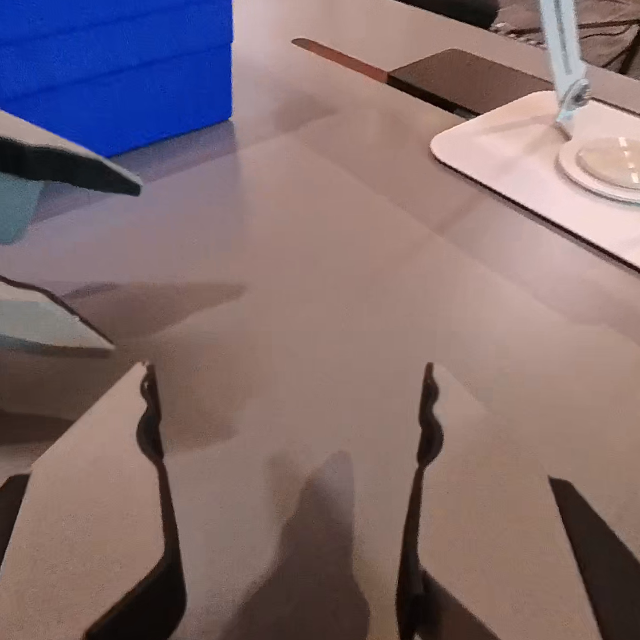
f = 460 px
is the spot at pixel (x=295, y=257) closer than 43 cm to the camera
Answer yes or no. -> yes
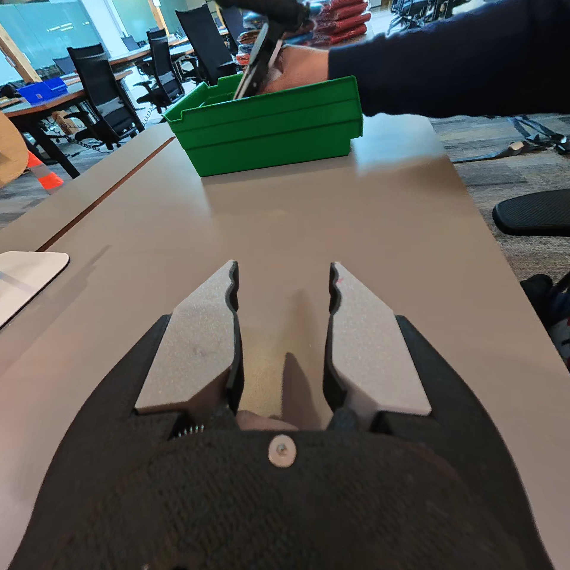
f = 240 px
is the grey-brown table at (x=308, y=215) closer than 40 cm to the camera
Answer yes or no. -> yes
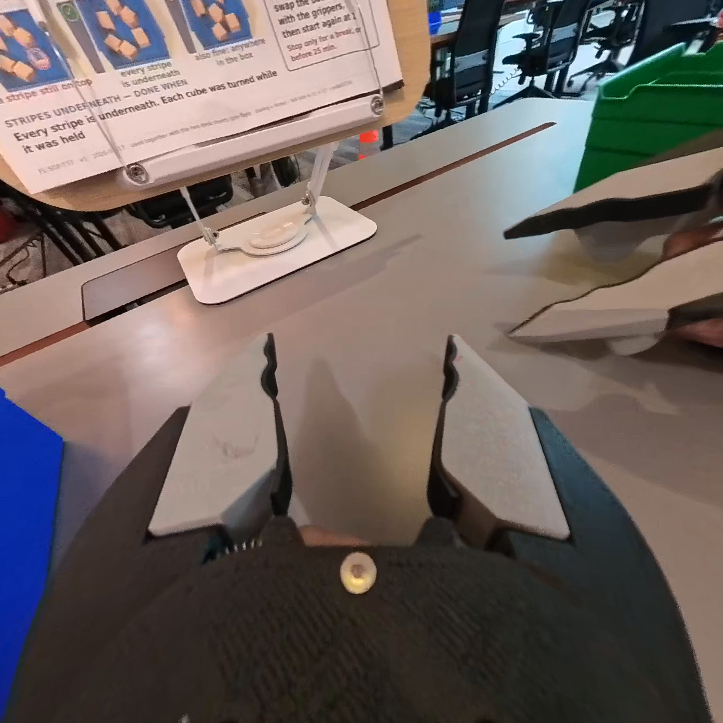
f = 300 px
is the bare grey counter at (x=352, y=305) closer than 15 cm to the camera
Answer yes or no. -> no
